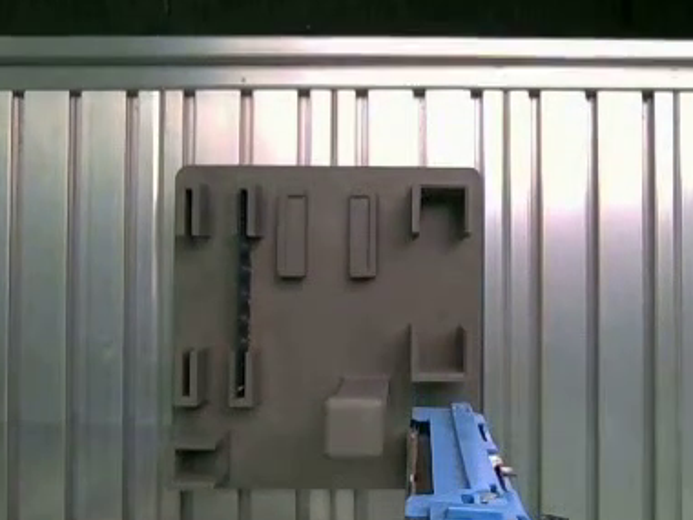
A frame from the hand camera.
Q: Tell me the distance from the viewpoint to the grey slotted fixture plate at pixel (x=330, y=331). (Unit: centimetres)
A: 48.8 centimetres.
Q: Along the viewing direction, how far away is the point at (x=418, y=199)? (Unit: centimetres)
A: 45.8 centimetres.
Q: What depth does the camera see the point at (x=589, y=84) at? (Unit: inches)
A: 19.1 inches.
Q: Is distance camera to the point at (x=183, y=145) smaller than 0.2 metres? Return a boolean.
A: False
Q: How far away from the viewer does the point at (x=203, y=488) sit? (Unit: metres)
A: 0.461 metres.
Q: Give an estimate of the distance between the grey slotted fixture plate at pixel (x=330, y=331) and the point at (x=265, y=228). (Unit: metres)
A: 0.081 metres.
